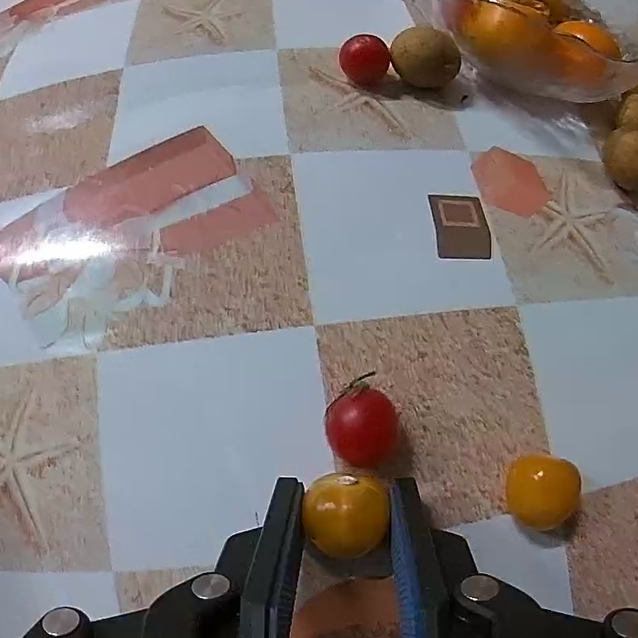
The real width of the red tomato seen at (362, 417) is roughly 19 mm.
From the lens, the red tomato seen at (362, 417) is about 122 mm away.
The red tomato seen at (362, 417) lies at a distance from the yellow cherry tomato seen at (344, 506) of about 23 mm.
